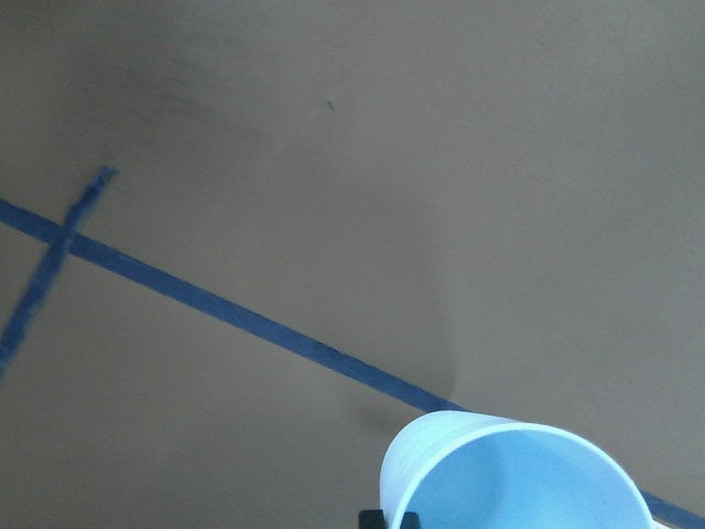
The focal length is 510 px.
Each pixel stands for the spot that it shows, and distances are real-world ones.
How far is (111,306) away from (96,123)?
0.267 feet

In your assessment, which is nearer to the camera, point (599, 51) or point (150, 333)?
point (150, 333)

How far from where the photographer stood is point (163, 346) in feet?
0.772

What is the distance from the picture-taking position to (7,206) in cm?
22.2

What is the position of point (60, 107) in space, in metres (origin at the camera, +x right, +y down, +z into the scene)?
(-0.128, -0.070, 0.223)

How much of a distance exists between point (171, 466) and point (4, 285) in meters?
0.110

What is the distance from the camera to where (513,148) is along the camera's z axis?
0.253 meters

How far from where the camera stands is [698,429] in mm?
276

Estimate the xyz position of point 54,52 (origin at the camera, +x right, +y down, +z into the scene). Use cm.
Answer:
(-13.0, -9.3, 22.1)

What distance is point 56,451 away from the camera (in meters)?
0.231

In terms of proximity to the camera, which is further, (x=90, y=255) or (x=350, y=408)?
(x=350, y=408)

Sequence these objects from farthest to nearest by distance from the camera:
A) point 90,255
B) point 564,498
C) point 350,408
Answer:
point 350,408 → point 90,255 → point 564,498

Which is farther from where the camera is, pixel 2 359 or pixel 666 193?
pixel 666 193

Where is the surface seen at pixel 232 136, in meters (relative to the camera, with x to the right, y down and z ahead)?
(-0.055, -0.060, 0.234)

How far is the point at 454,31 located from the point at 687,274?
0.576ft

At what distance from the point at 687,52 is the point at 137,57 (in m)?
0.271

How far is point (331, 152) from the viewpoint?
0.789 feet

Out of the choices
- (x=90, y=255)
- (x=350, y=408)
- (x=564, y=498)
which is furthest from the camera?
(x=350, y=408)

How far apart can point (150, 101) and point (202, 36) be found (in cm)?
3.7

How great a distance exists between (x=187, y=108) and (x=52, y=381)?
13.7cm

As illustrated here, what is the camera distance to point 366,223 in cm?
24.5

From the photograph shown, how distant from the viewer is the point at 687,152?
266 millimetres

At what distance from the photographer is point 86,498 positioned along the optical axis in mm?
234
